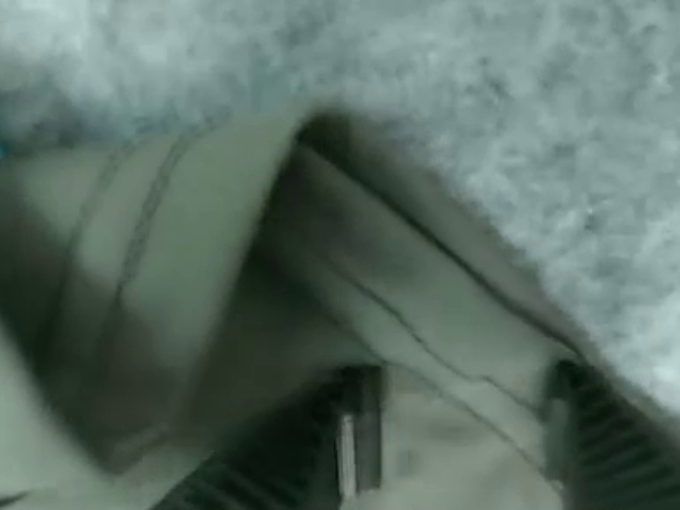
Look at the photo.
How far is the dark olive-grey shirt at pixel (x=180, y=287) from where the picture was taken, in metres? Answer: 0.095 metres
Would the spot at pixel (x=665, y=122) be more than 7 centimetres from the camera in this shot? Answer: yes
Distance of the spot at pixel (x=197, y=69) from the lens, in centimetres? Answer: 10.2 centimetres
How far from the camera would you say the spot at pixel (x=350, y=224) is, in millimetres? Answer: 106 millimetres
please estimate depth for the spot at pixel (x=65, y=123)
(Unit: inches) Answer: 4.1 inches
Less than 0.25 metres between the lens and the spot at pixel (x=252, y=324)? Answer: yes
